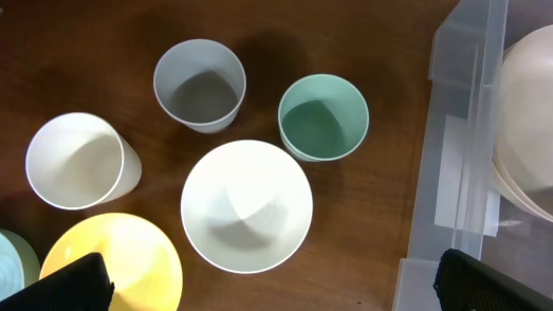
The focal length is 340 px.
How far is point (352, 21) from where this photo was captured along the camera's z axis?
15.88 inches

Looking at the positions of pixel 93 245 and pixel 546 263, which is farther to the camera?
pixel 546 263

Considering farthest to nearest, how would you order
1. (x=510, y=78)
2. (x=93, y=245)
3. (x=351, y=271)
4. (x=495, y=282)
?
(x=510, y=78) → (x=351, y=271) → (x=93, y=245) → (x=495, y=282)

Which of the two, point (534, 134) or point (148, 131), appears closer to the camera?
point (148, 131)

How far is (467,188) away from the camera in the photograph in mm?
253

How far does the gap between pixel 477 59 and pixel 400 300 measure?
24.5 centimetres

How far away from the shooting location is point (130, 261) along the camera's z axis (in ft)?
1.116

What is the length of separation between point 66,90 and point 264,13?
0.773 feet

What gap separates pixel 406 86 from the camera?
1.296ft

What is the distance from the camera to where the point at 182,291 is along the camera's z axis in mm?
343

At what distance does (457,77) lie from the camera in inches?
15.66

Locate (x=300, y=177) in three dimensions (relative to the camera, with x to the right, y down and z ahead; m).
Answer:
(0.023, 0.020, 0.325)

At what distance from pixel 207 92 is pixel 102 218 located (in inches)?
6.44

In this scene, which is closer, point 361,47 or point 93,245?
point 93,245

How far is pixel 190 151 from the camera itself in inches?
14.37

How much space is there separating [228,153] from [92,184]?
14.5cm

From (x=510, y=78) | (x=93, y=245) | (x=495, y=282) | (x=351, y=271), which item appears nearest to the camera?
(x=495, y=282)

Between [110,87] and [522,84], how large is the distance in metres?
0.466

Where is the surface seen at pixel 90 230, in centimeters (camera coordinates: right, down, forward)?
(-17.1, 6.8, 31.5)

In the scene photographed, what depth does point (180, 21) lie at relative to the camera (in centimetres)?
38.8

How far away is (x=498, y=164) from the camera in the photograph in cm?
32.2

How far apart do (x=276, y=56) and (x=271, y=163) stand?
130 millimetres

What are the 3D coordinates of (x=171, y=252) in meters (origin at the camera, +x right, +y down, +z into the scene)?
(-0.095, 0.088, 0.314)
